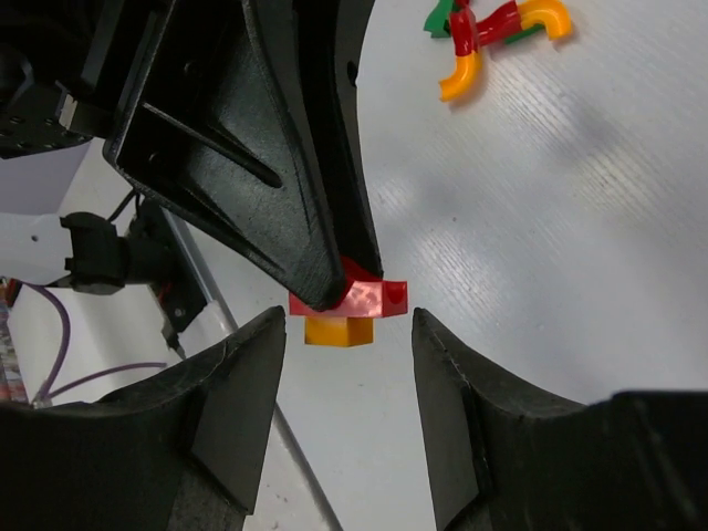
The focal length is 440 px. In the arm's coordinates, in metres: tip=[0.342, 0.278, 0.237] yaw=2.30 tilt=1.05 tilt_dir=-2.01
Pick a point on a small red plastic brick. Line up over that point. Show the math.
Small red plastic brick: pixel (370, 295)
Where the gripper would land: (347, 317)
Gap right in the image ≈ 0.024 m
Gap up in the image ≈ 0.008 m
Image right, in the arm's axes = (cos(yaw), sin(yaw)) = (cos(2.30), sin(2.30)) = (-0.666, 0.746)
Image up, in the arm's axes = (-sin(yaw), cos(yaw)) = (-0.746, -0.666)
Move = gap right × image right + gap up × image up = 0.024 × (-0.666, 0.746) + 0.008 × (-0.746, -0.666) = (-0.022, 0.013) m
Target = tip + move = (0.342, 0.278) + (-0.022, 0.013) = (0.320, 0.291) m
Length of the move = √((-0.022)² + 0.013²) = 0.026 m
Lined up before moving (within 0.02 m)? 0.026 ≥ 0.02, so no
